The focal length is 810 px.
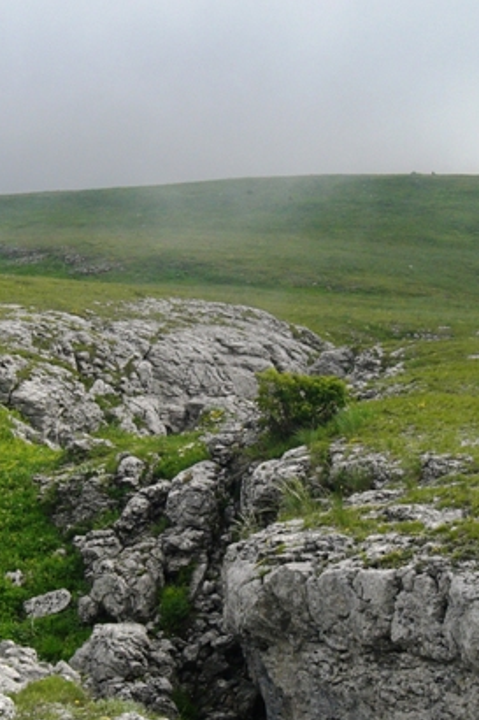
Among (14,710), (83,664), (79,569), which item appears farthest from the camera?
(79,569)

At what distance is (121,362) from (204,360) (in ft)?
22.2

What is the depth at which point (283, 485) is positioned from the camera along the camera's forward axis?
26.5m

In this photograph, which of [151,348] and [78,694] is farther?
[151,348]

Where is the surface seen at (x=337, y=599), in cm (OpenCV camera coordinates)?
(250, 613, 2028)

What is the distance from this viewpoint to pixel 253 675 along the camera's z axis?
22.3 metres

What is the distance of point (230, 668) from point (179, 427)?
81.3 ft

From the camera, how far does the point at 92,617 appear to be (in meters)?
25.2

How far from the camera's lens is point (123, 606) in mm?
24992

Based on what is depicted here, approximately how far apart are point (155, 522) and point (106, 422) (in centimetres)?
1698

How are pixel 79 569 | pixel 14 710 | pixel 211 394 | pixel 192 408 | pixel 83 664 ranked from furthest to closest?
pixel 211 394 → pixel 192 408 → pixel 79 569 → pixel 83 664 → pixel 14 710

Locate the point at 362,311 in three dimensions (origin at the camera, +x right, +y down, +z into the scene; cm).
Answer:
(1131, -430, 7663)

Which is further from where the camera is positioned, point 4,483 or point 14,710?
point 4,483

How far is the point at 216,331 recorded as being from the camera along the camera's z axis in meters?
62.8

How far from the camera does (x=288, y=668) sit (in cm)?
2086

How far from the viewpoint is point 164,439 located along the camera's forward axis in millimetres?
34874

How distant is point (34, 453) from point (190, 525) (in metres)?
11.8

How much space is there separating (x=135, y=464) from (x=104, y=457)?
259 cm

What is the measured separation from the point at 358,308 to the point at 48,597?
57464mm

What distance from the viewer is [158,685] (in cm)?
2212

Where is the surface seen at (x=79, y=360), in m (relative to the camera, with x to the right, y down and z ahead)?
(-10.27, 0.12, 51.43)

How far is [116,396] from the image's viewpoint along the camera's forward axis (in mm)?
48809

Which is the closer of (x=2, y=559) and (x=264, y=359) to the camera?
(x=2, y=559)
